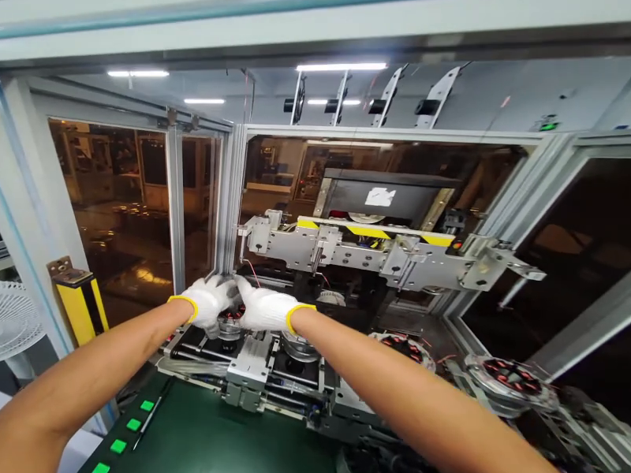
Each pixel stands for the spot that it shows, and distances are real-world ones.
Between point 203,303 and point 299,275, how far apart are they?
372mm

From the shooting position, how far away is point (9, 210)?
0.175 metres

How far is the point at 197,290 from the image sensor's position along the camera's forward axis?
16.35 inches

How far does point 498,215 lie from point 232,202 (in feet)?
3.008

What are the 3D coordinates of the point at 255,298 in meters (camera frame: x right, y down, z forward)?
(-0.094, 0.132, 0.387)

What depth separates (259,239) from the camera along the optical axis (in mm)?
606

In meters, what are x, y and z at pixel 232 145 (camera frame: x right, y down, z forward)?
(-0.290, -0.439, 0.836)

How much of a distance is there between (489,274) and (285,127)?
80.9 cm

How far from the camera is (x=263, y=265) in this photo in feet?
3.341

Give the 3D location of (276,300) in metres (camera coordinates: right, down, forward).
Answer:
(-0.062, 0.135, 0.400)

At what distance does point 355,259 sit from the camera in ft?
2.141

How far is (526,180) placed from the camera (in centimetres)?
96.3

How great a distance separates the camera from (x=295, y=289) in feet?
2.431

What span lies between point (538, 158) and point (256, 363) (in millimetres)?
1037

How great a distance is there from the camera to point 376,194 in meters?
0.608

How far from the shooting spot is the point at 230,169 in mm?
888
